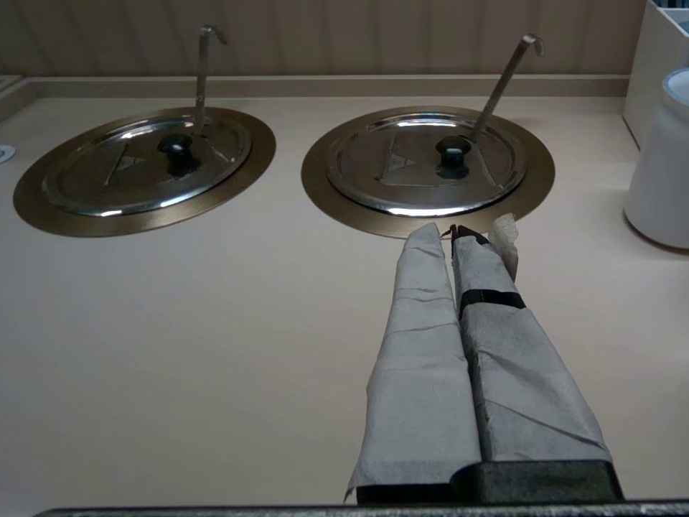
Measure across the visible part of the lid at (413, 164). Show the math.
Physical span ≈ 23.2 cm
Edges: (327, 172), (525, 155)
Apparent span = √((525 − 327)² + (172 − 155)²) = 199 px
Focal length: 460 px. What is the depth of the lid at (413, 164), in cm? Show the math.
Depth = focal length × physical span ÷ apparent span = 460 × 23.2 ÷ 199 = 53.6 cm
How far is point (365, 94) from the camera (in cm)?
69.7
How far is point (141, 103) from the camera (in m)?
0.698
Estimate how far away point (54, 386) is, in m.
0.331
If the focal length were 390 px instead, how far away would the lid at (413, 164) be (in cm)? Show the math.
Depth = focal length × physical span ÷ apparent span = 390 × 23.2 ÷ 199 = 45.5 cm
